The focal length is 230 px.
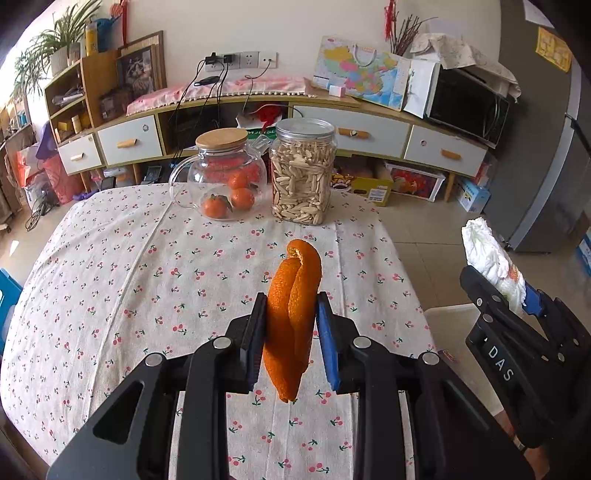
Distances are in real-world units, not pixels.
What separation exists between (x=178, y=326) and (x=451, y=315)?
1.416 ft

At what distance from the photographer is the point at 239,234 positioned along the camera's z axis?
34.0cm

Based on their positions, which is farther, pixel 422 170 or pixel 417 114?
pixel 422 170

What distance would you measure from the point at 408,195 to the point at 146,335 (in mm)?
1164

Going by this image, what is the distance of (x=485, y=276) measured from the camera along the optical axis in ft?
0.389

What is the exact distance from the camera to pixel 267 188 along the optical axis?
0.423 metres

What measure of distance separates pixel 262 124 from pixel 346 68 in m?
0.467

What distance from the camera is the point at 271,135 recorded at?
2.579 feet

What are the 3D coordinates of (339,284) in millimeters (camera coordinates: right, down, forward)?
(62, 51, 286)

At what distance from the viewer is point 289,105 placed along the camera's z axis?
2.341ft

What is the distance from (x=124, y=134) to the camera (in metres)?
0.718

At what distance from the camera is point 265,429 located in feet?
0.539

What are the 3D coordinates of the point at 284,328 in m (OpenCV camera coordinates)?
(-0.003, 0.039, 0.100)

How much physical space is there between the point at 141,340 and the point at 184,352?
0.202 ft

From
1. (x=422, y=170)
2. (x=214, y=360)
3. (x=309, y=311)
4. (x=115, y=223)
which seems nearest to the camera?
(x=214, y=360)

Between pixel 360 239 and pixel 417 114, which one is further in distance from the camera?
pixel 417 114

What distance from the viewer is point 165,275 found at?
28.3 centimetres

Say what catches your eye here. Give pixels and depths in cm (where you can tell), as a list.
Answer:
- glass pot (221, 177)
- long sideboard (258, 122): 81.4 cm
- seed jar (301, 173): 30.8 cm
- orange peel (293, 317): 10.2 cm
- bench (110, 280): 26.1 cm
